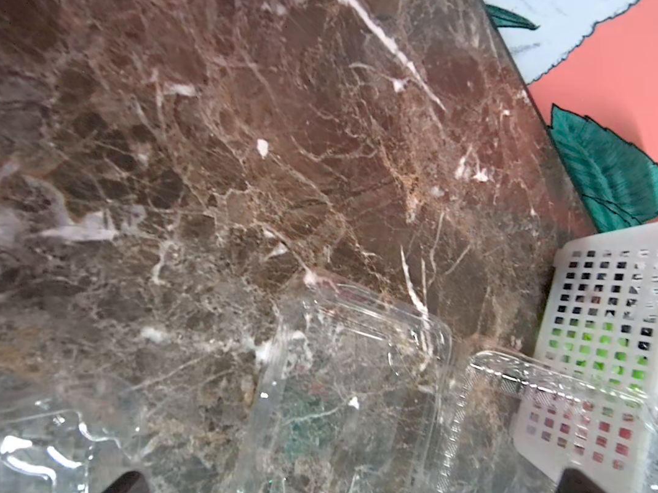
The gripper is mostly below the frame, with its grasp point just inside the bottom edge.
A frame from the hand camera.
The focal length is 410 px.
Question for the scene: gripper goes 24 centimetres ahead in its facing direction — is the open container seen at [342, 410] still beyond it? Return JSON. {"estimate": false}
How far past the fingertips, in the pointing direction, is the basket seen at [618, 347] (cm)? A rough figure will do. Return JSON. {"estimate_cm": 20}
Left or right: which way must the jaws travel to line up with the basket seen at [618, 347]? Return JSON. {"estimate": "right"}
